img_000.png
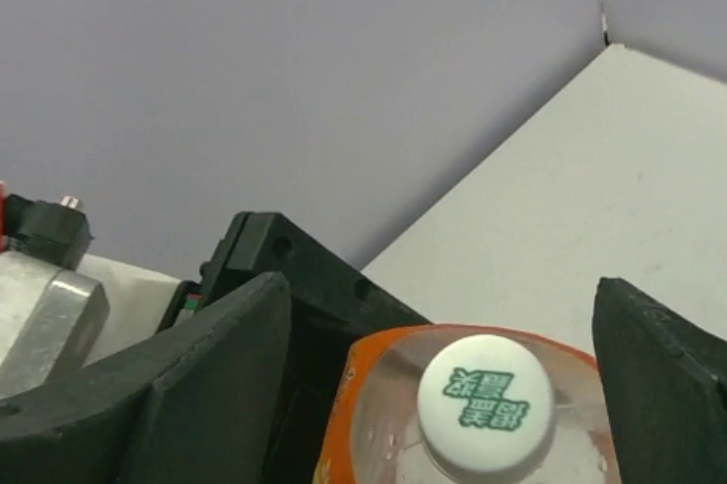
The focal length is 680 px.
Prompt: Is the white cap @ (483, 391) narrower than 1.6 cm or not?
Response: nope

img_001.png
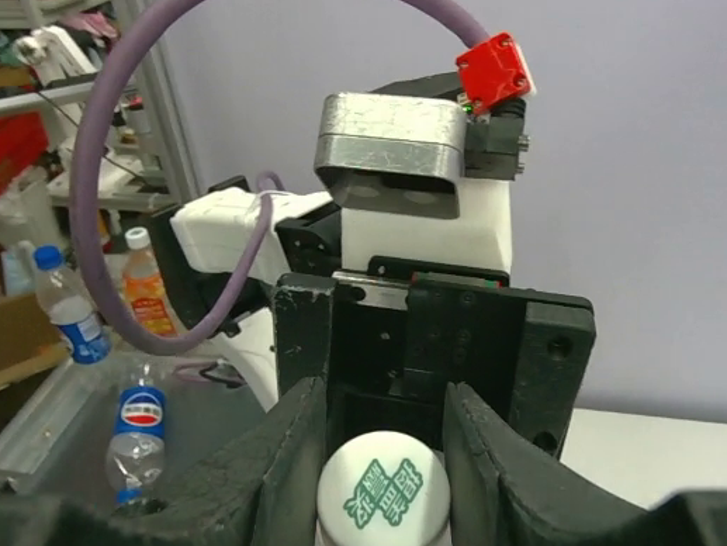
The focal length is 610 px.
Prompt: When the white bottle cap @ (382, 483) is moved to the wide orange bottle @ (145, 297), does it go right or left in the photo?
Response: left

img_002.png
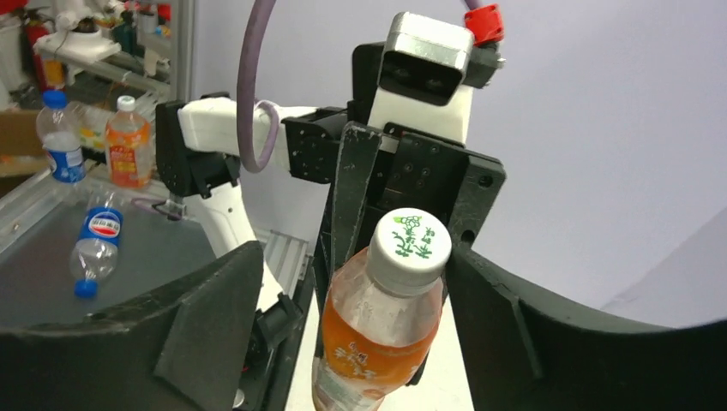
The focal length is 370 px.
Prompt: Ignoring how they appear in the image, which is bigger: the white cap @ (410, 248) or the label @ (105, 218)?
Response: the label

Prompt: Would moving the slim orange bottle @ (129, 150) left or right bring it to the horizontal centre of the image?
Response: right

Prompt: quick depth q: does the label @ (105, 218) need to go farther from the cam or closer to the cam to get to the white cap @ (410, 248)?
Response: closer

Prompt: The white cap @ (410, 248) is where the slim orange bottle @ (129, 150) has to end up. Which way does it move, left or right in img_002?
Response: right

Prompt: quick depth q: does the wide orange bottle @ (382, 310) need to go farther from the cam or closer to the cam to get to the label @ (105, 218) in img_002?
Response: farther

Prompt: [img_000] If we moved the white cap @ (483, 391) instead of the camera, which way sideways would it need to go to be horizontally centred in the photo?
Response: left

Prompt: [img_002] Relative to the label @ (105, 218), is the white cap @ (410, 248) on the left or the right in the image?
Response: right

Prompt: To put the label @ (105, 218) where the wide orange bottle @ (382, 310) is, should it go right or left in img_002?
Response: right

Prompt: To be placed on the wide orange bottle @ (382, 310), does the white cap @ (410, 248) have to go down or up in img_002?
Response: down

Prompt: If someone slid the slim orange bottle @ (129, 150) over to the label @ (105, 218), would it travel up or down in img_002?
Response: down

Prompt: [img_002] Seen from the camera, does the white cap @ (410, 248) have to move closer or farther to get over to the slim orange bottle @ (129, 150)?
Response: farther

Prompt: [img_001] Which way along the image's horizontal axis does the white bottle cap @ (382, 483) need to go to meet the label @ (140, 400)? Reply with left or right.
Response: left

